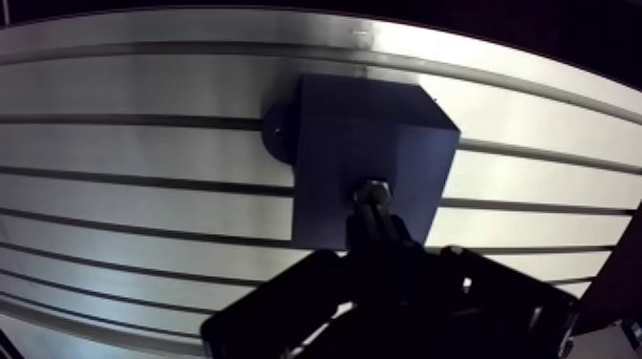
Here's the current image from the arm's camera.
Operator: In terms of distance to the camera, which is greater: point (57, 111) or point (405, 139)? Format: JSON
Robot: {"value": "point (57, 111)"}
Operator: Of point (243, 70) and point (385, 147), which is a longer way from the camera? Format: JSON
Robot: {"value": "point (243, 70)"}
Operator: distance from point (45, 85) to point (385, 147) in meters? Format: JSON
Robot: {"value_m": 0.236}
Operator: What distance separates point (261, 23) from the camera in meters? Format: JSON
Robot: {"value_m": 0.197}
Operator: Find the distance between point (491, 43) and the camera. I need it in meters. Format: JSON
Robot: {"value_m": 0.200}
Operator: Please tell me the depth of point (45, 85) as seen from the camera. I need it in meters. Format: JSON
Robot: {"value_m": 0.209}
Operator: So how far is point (261, 23) from point (57, 111) in meters? Format: JSON
Robot: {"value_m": 0.163}
